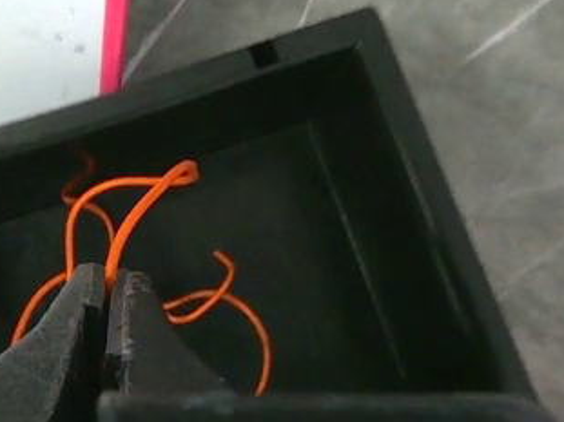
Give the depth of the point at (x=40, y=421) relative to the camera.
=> 7.4 centimetres.
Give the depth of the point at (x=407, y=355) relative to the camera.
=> 28.2 centimetres.
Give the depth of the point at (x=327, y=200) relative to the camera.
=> 29.5 centimetres.
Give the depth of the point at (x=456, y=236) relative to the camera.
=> 22.0 centimetres.
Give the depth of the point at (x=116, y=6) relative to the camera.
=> 21.6 centimetres.
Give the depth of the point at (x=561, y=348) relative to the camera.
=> 30.1 centimetres.
